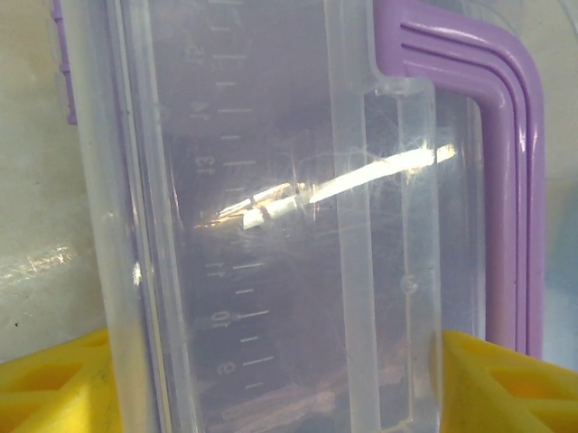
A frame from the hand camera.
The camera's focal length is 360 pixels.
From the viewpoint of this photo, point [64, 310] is 0.169 meters away.
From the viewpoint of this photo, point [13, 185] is 0.157 meters away.
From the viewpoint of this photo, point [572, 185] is 0.310 meters away.
